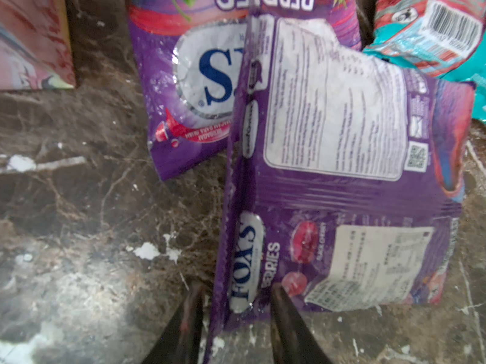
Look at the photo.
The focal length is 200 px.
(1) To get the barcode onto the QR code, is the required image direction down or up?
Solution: down
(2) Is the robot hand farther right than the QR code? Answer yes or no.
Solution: no
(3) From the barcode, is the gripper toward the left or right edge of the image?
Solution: left
